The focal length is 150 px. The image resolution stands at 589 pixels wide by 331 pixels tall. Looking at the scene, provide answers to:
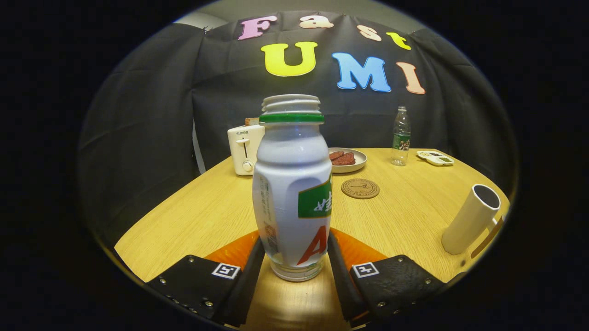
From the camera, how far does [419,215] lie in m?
0.22

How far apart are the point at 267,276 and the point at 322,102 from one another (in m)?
0.78

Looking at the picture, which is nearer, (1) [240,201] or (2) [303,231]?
(2) [303,231]

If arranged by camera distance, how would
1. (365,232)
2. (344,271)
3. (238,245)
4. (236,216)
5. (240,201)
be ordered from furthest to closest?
(240,201)
(236,216)
(365,232)
(238,245)
(344,271)

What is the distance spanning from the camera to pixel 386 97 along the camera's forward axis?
65.0 cm

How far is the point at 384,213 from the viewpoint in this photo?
0.25 m

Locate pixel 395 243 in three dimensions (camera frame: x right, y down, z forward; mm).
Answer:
(155, 133, 176)

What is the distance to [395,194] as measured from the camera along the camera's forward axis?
29.6 cm

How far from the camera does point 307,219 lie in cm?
9.1

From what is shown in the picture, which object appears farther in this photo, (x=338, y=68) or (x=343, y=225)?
(x=338, y=68)

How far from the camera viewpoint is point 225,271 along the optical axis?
0.06m

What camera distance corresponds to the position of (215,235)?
0.688 feet

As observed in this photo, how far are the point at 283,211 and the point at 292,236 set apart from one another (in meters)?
0.03

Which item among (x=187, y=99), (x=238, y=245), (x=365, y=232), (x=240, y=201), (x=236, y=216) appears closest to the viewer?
(x=238, y=245)

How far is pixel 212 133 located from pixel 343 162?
0.70 m

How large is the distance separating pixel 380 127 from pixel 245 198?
78.1 cm

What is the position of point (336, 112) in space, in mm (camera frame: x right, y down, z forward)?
(191, -340, 692)

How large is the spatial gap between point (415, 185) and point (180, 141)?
39.73 inches

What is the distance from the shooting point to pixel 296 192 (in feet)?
0.27

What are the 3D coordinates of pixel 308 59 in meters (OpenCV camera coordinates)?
(0.049, -0.672, 0.578)

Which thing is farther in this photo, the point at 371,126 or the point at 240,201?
the point at 371,126

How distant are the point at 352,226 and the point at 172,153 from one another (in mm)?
844

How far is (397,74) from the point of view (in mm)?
582
